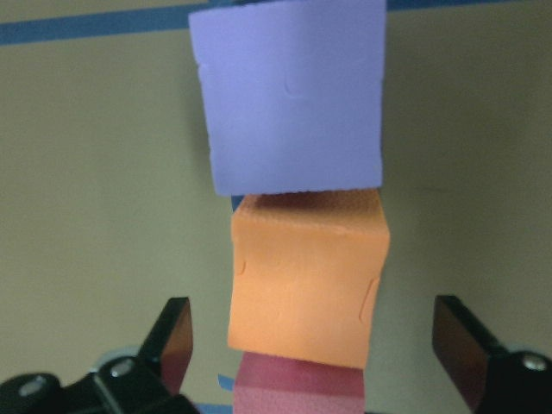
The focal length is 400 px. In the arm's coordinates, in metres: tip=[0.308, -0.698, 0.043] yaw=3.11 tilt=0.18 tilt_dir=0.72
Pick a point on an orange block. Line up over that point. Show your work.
Orange block: at (307, 277)
Spot straight below the gripper: (312, 302)
Offset right in the picture ≈ -0.002 m
Offset up in the picture ≈ 0.011 m
Picture right, in the arm's axes = (cos(yaw), sin(yaw)) = (cos(3.11), sin(3.11)) = (-1.000, 0.032)
Picture up, in the arm's axes = (-sin(yaw), cos(yaw)) = (-0.032, -1.000)
Move = offset right * picture right + offset up * picture up = -0.002 * (-1.000, 0.032) + 0.011 * (-0.032, -1.000) = (0.002, -0.011) m
New position = tip + move = (0.308, -0.698) + (0.002, -0.011) = (0.310, -0.709) m
Length of the move = sqrt(0.002^2 + (-0.011)^2) = 0.011 m
Lined up to begin with (within 0.02 m)? 0.011 < 0.02, so yes
